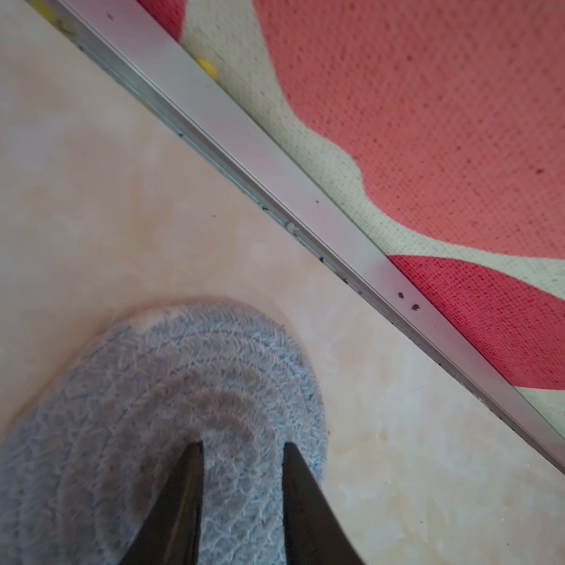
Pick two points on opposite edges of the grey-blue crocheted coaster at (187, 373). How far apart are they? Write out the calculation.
Actual size ≈ 11.0 cm
Edges: (7, 434), (326, 434)
Size in the image = 326 − 7 = 319 px
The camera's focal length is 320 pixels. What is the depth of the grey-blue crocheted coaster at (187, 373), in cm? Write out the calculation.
Depth = focal length × actual size / size in the image = 320 × 11.0 / 319 = 11.0 cm
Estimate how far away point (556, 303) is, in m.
0.160
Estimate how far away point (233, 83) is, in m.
0.133
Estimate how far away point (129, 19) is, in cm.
11.3
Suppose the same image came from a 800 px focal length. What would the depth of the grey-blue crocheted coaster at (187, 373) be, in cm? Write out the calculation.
Depth = focal length × actual size / size in the image = 800 × 11.0 / 319 = 27.6 cm
